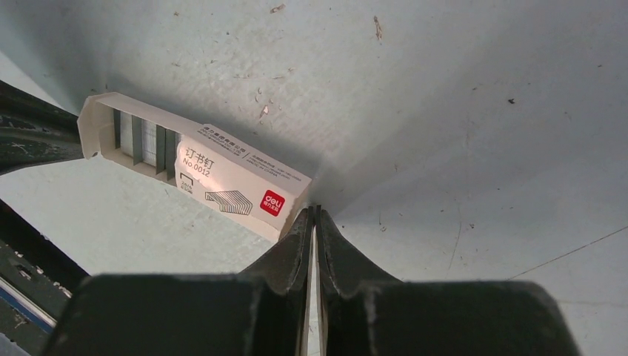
Give me the width of the small white printed cardboard box, please.
=> 3.1 cm
What's the camera's distance to the small white printed cardboard box?
=> 12.8 cm
Can you estimate how long the small white printed cardboard box is?
=> 10.4 cm
